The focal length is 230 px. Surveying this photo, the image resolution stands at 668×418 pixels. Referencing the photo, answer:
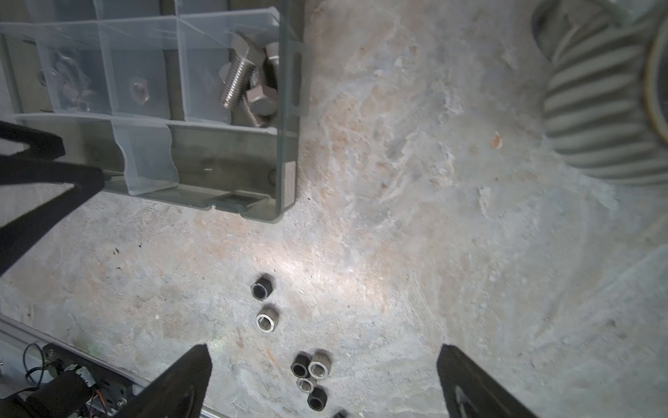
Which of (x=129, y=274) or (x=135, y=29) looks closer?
(x=135, y=29)

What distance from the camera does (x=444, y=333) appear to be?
22.7 centimetres

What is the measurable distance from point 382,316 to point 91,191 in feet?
0.870

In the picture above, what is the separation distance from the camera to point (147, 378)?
386 millimetres

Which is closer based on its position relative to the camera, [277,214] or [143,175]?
[277,214]

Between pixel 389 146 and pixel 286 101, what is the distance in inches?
3.59

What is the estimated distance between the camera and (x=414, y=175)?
19.9cm

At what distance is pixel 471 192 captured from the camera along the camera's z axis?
19.1cm

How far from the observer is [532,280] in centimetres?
19.5

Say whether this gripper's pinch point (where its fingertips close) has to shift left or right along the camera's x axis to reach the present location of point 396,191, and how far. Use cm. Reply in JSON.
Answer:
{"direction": "right", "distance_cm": 6.6}

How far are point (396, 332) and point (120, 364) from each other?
465mm

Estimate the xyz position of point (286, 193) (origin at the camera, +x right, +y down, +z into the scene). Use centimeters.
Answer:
(-3.0, -2.5, 19.5)

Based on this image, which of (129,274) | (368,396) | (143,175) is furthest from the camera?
(129,274)

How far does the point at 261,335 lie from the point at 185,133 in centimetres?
23.4

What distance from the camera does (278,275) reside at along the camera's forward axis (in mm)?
263

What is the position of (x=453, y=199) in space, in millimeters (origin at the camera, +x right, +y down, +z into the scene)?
(110, -20, 195)

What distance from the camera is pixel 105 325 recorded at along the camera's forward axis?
38.3 centimetres

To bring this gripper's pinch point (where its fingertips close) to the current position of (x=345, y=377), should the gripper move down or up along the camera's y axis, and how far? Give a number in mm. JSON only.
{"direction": "down", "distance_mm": 114}

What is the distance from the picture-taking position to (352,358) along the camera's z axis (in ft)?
0.867

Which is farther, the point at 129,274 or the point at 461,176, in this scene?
the point at 129,274

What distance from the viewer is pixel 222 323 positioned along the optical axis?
12.07 inches

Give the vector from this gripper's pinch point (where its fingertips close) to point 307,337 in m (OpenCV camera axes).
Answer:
(-0.017, 0.072, 0.180)

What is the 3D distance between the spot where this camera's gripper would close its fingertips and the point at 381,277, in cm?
14.8

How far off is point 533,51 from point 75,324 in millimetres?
680

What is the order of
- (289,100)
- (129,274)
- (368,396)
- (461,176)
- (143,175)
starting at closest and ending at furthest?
(289,100), (461,176), (143,175), (368,396), (129,274)

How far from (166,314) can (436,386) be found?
35.3cm

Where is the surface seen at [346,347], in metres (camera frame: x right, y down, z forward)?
(0.027, 0.127, 0.263)
